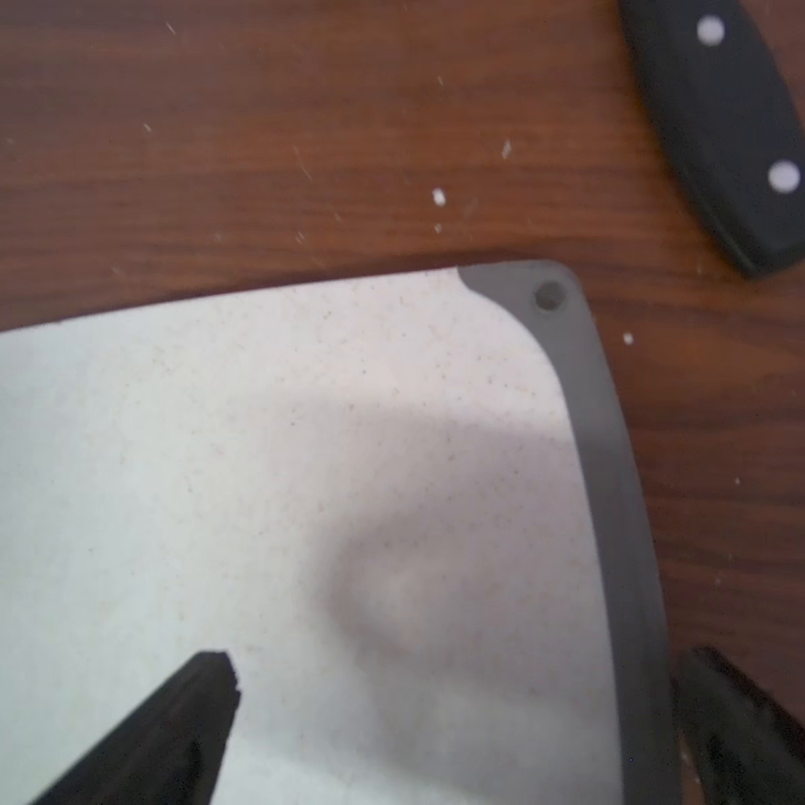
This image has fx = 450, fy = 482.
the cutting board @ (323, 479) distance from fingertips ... 7.1 centimetres
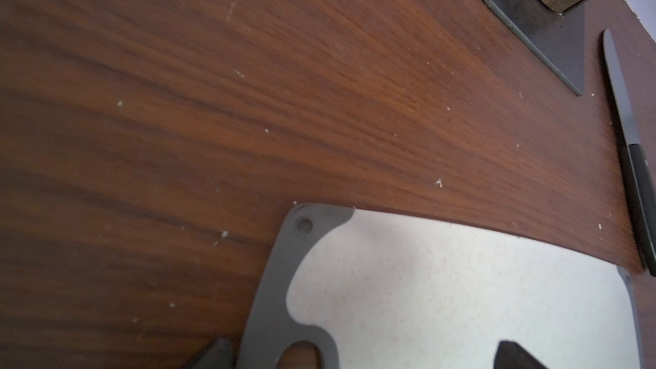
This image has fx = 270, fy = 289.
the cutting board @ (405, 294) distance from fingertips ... 4.4 centimetres
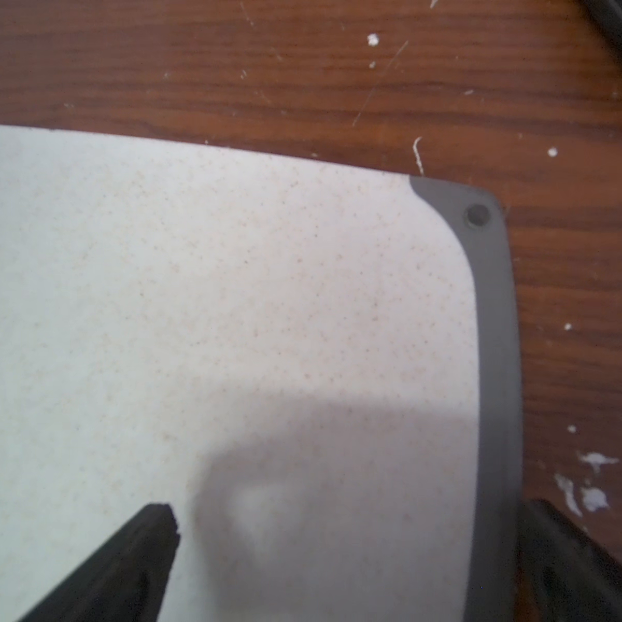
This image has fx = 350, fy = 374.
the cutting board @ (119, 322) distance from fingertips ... 9.4 centimetres
